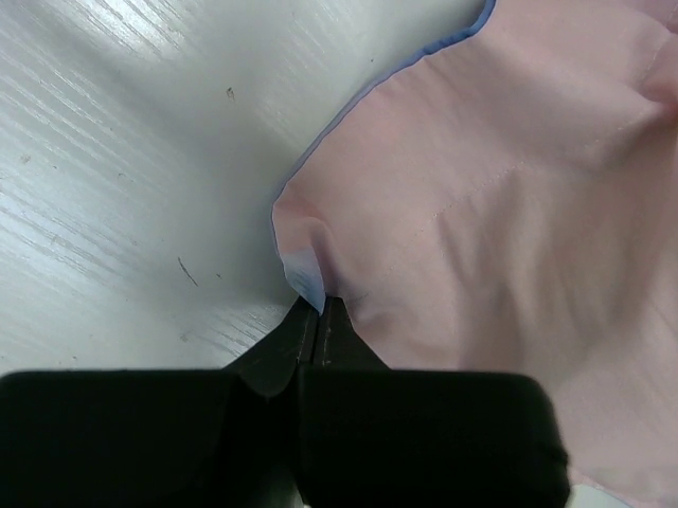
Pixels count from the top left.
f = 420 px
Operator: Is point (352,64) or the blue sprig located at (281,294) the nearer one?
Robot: This photo doesn't show any blue sprig.
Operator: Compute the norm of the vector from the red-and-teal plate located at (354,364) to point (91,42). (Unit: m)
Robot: I'd need a view that shows the red-and-teal plate, and this one doesn't.
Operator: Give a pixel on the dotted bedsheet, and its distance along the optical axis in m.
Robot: This photo doesn't show any dotted bedsheet.
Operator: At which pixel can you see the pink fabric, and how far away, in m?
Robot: (509,192), 0.146 metres
